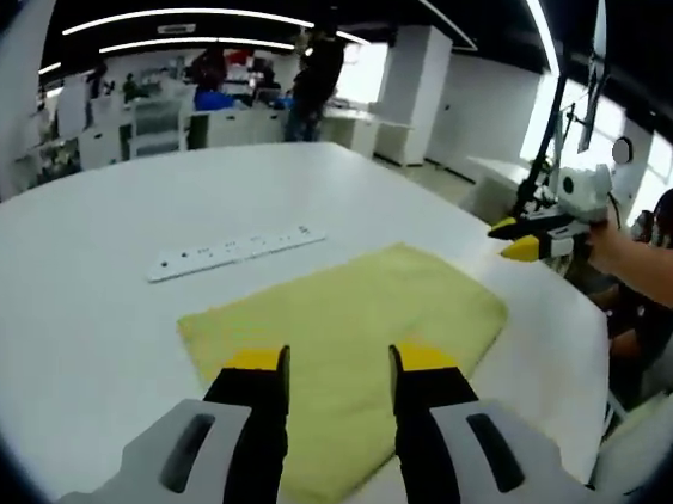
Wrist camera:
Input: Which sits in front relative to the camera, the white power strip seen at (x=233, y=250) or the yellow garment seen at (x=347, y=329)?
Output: yellow garment
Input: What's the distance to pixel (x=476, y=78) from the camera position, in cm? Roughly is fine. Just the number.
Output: 321
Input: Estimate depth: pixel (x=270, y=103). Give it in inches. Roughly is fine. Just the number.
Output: 85
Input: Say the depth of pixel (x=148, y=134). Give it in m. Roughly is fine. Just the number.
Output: 1.41
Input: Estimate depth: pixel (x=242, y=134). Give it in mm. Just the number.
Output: 1909
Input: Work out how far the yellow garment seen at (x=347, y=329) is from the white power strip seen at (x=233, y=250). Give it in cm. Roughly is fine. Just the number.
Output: 19
